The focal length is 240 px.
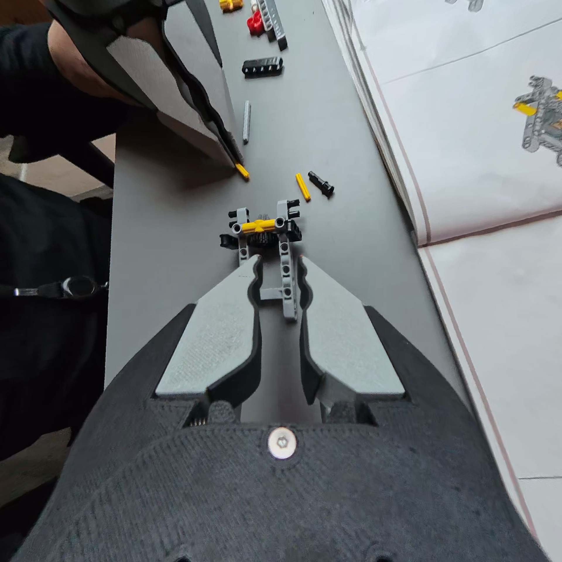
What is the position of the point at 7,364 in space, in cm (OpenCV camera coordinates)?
(-25.0, 7.6, 21.5)

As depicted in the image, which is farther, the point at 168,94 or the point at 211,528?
the point at 168,94

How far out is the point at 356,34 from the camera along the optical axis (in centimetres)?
18.6

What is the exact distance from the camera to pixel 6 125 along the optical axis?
0.290m

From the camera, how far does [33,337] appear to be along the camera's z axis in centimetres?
23.0

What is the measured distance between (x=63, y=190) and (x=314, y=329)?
6.276 ft

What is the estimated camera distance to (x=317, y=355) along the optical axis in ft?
0.244

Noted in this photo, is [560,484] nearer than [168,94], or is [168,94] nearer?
[560,484]

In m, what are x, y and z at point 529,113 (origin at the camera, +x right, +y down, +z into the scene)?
(0.147, -0.100, 0.140)

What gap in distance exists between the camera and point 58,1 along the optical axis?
138mm

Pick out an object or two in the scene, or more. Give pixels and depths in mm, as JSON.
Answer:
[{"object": "assembly", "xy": [286, 273], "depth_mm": 169}, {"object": "grey axle", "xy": [246, 121], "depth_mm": 208}]

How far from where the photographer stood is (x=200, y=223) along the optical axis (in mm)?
211

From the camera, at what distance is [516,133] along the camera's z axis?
139mm

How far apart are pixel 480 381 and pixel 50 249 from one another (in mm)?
393

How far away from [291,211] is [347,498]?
0.170 m

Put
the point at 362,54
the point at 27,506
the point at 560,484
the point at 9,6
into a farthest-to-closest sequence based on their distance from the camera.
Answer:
the point at 9,6, the point at 27,506, the point at 362,54, the point at 560,484

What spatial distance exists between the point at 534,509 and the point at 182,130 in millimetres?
308

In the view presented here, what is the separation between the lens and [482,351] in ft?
0.430
